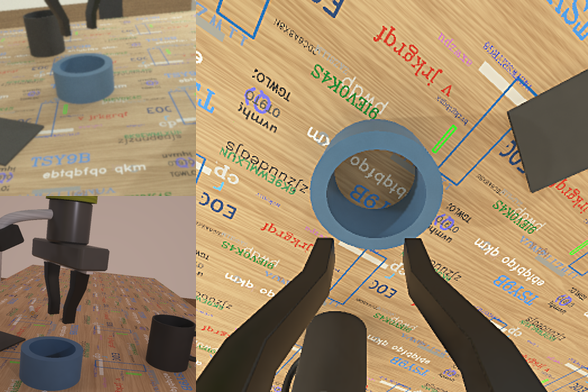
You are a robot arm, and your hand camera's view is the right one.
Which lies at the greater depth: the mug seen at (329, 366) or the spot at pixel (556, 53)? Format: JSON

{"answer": "mug seen at (329, 366)"}

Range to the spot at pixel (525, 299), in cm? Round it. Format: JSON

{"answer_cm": 32}

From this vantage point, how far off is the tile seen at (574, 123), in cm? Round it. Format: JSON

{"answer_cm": 21}

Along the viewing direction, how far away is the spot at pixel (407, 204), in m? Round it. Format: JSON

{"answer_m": 0.22}

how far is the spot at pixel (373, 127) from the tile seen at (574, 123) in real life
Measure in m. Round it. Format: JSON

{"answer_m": 0.17}

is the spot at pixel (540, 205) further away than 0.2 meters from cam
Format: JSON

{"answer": true}

